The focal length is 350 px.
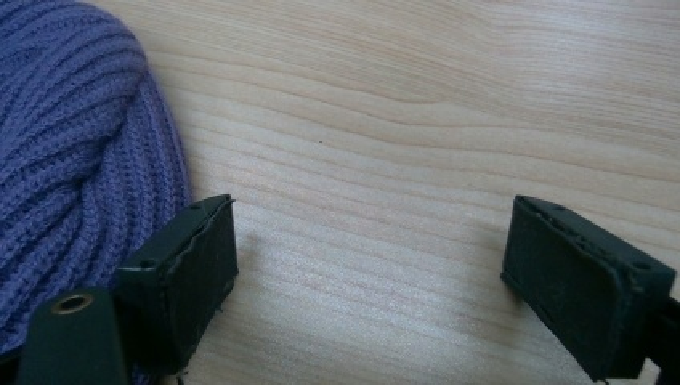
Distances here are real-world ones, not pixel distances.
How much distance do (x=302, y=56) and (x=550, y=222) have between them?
0.11m

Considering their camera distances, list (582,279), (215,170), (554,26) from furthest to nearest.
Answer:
(554,26)
(215,170)
(582,279)

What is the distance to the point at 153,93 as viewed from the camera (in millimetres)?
118

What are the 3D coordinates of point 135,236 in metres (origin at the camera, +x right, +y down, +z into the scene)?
(-0.056, 0.012, 0.095)

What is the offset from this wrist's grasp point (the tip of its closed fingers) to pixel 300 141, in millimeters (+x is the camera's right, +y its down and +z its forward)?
(-22, -24, 9)

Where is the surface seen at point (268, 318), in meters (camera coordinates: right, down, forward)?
(-0.020, 0.036, 0.098)

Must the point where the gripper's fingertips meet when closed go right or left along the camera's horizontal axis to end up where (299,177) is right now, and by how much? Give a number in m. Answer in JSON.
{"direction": "left", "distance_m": 0.022}

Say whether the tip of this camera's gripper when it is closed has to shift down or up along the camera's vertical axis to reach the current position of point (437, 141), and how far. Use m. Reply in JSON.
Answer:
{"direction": "up", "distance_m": 0.024}

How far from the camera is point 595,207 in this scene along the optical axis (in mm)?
111

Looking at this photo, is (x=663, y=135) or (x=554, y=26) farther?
(x=554, y=26)

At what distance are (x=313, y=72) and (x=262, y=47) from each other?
25mm

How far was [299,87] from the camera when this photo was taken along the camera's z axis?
0.432 feet

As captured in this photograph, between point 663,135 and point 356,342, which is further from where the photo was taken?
point 663,135

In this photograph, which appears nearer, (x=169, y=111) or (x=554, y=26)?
(x=169, y=111)

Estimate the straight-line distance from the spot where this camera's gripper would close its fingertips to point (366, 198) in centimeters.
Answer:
0.5

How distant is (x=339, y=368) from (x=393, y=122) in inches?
3.19

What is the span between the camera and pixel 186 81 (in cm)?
13.3

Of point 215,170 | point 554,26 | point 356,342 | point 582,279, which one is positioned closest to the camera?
point 582,279

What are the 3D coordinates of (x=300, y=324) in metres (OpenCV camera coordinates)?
(-0.011, 0.037, 0.097)

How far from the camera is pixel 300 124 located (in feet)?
0.41

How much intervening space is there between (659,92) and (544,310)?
113 millimetres

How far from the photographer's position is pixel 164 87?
0.435 ft

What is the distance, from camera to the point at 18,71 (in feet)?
0.35

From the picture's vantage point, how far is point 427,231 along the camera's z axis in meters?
0.11

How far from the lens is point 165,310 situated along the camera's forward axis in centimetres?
6.0

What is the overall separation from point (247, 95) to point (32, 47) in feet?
0.22

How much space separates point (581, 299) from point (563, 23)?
0.13 m
